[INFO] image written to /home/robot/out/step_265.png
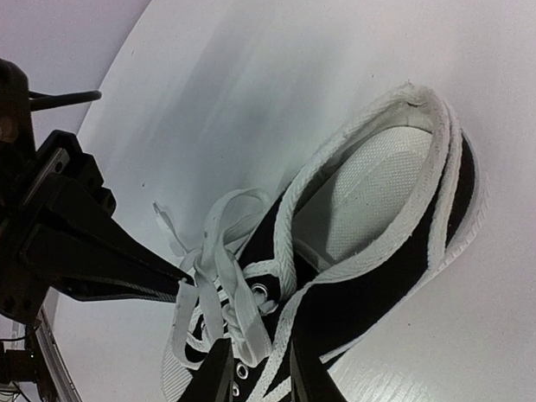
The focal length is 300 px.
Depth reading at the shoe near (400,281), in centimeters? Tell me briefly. About 9.5 cm from the camera.
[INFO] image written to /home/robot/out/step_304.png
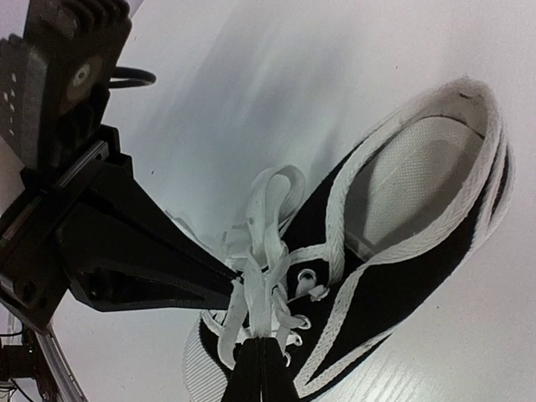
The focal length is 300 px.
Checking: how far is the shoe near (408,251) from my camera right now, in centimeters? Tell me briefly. The camera is 9.1 cm from the shoe near (408,251).
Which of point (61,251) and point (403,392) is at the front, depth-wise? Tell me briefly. point (61,251)
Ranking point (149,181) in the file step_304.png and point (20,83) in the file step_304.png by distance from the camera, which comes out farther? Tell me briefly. Point (149,181) in the file step_304.png, I'd say.
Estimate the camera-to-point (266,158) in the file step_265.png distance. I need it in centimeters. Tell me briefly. Roughly 21.8 cm from the viewpoint.
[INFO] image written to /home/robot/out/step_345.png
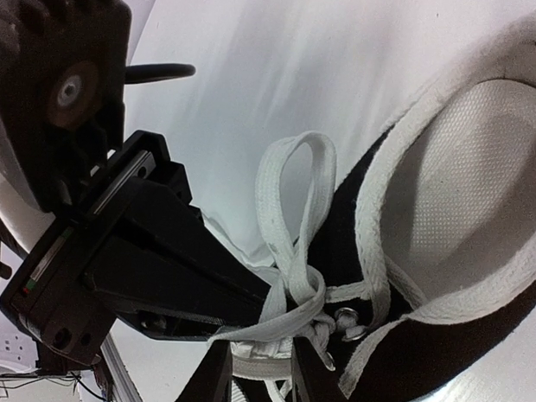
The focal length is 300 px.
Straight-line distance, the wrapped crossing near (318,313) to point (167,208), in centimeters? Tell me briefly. It comes to 6.3 cm.
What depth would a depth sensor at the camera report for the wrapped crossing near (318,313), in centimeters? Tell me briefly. Roughly 9.3 cm from the viewpoint.
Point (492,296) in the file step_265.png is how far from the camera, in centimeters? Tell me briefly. Roughly 11.6 cm from the viewpoint.
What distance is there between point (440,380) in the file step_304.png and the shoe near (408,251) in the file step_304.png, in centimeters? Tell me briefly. Looks like 10.5 cm.
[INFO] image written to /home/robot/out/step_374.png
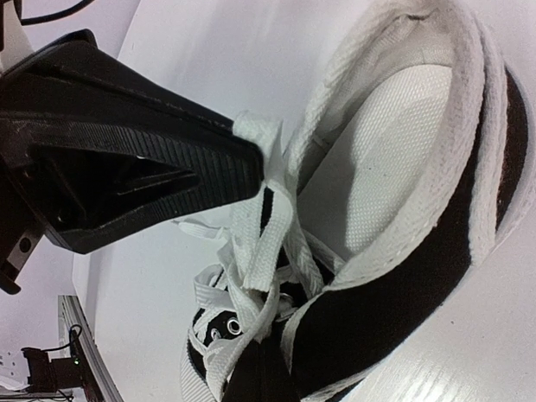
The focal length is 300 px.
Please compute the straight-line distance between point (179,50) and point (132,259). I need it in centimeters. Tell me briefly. Around 24.7 cm, point to point.
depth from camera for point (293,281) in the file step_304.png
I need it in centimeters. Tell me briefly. Close to 12.3 cm.
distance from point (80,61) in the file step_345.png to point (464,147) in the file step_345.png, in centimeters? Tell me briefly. Close to 10.9 cm.
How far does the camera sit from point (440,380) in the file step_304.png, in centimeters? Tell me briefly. It's roughly 12.8 cm from the lens.
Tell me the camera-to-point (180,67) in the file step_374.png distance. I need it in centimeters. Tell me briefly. Maybe 28.6 cm.
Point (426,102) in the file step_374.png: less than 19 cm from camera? yep
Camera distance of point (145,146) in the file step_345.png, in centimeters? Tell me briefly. Around 12.7 cm.
